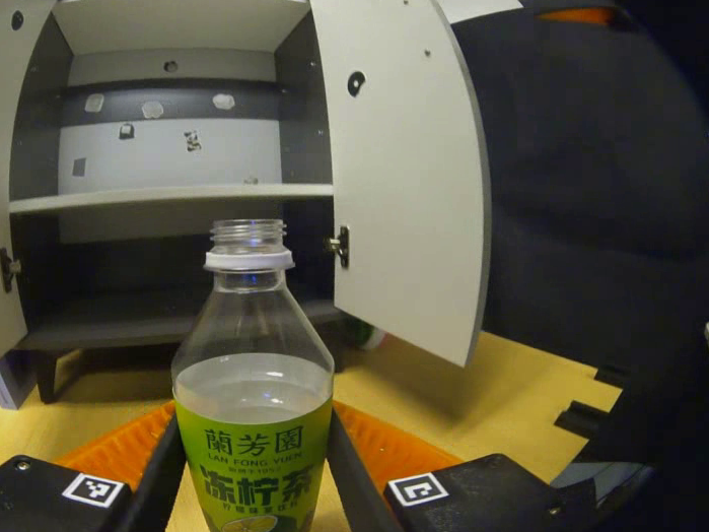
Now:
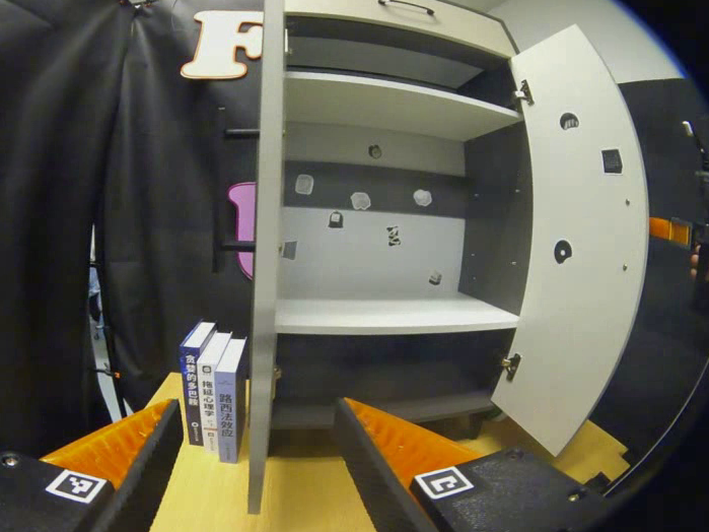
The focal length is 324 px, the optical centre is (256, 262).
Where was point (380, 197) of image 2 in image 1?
[176, 105]
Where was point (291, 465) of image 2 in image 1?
[86, 404]
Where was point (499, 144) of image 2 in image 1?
[299, 33]
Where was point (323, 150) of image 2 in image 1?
[115, 72]
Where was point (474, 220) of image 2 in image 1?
[288, 120]
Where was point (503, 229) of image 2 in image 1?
[308, 107]
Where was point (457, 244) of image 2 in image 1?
[273, 145]
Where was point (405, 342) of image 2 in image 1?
hidden
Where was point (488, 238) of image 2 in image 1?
[297, 125]
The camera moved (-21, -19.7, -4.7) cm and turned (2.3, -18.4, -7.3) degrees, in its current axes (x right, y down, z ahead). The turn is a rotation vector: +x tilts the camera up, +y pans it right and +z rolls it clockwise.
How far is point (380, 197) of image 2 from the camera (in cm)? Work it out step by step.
In image 1: (176, 105)
Lens distortion: too large to triangulate
Estimated depth ≈ 69.3 cm
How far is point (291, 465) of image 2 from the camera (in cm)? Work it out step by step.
In image 1: (86, 404)
Lens distortion: too large to triangulate
Estimated depth ≈ 48.7 cm
